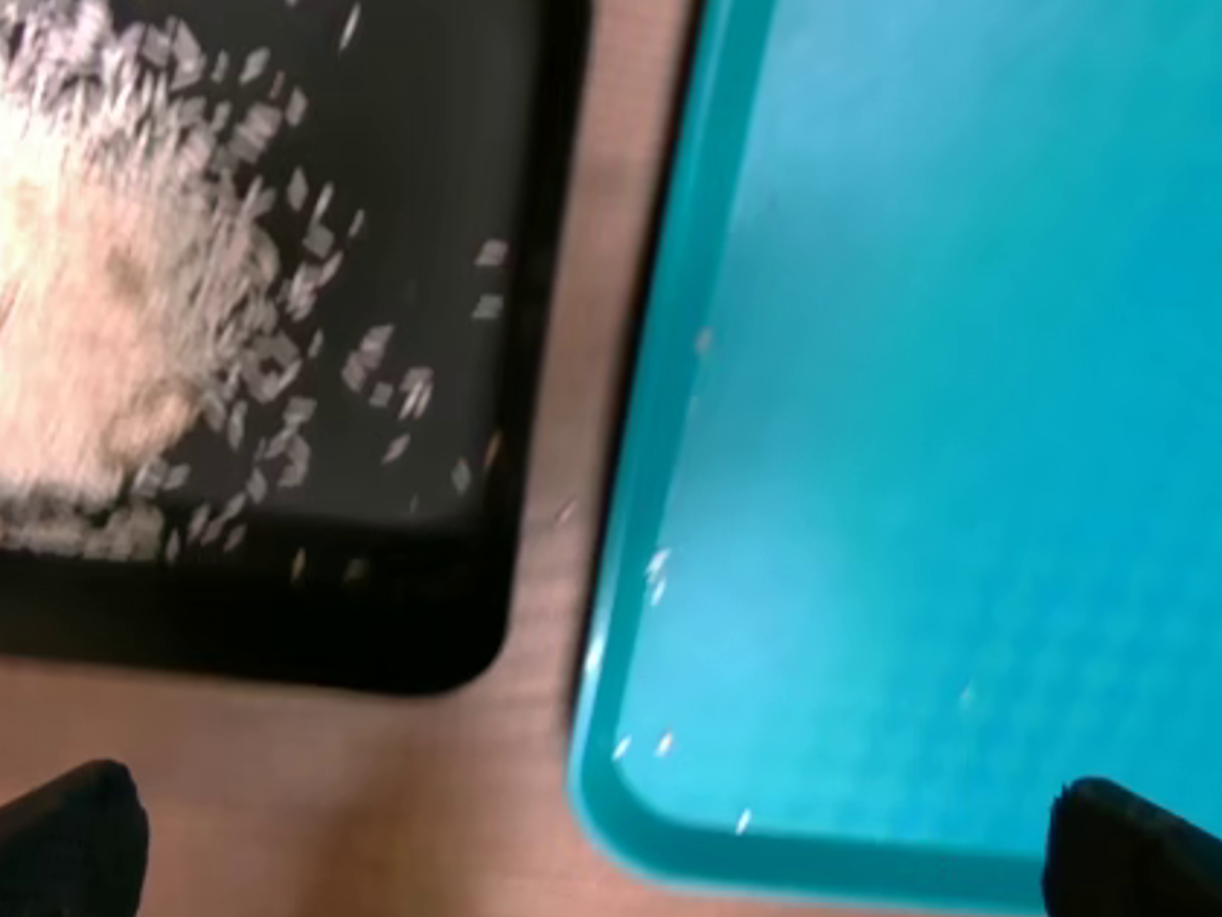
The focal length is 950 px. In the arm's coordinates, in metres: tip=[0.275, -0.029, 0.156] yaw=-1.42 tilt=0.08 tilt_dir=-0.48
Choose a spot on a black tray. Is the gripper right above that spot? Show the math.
Black tray: pixel (437, 129)
Where the gripper would land: (568, 369)
Offset right in the picture ≈ -0.030 m
Offset up in the picture ≈ 0.058 m
Picture right, in the arm's axes = (cos(yaw), sin(yaw)) = (cos(-1.42), sin(-1.42)) = (0.150, -0.989)
Picture up, in the arm's axes = (-sin(yaw), cos(yaw)) = (0.989, 0.150)
Move = offset right · picture right + offset up · picture up = -0.030 · (0.150, -0.989) + 0.058 · (0.989, 0.150) = (0.053, 0.038) m
Goal = tip + move = (0.275, -0.029) + (0.053, 0.038) = (0.328, 0.009) m
Length of the move = √(0.053² + 0.038²) = 0.065 m
Lined up (within 0.02 m)? 0.065 ≥ 0.02, so no
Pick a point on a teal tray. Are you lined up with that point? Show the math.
Teal tray: pixel (1072, 505)
Where the gripper would land: (568, 369)
Offset right in the picture ≈ 0.142 m
Offset up in the picture ≈ -0.040 m
Picture right, in the arm's axes = (cos(yaw), sin(yaw)) = (cos(-1.42), sin(-1.42)) = (0.150, -0.989)
Picture up, in the arm's axes = (-sin(yaw), cos(yaw)) = (0.989, 0.150)
Move = offset right · picture right + offset up · picture up = 0.142 · (0.150, -0.989) + (-0.040) · (0.989, 0.150) = (-0.018, -0.146) m
Goal = tip + move = (0.275, -0.029) + (-0.018, -0.146) = (0.257, -0.175) m
Length of the move = √((-0.018)² + (-0.146)²) = 0.147 m
Lined up (within 0.02 m)? 0.147 ≥ 0.02, so no
